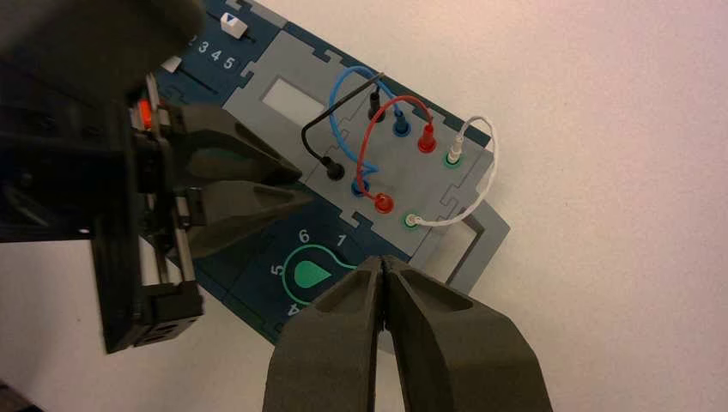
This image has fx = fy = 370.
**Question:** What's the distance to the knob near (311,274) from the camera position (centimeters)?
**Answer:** Roughly 24.7 cm

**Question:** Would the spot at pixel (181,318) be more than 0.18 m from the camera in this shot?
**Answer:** No

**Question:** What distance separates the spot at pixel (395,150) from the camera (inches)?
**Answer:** Roughly 11.0 in

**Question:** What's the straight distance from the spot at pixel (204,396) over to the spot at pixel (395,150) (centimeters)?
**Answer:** Roughly 29.2 cm

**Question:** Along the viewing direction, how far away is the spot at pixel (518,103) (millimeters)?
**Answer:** Roughly 362 mm

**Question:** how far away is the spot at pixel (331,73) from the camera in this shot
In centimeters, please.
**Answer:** Roughly 29.7 cm

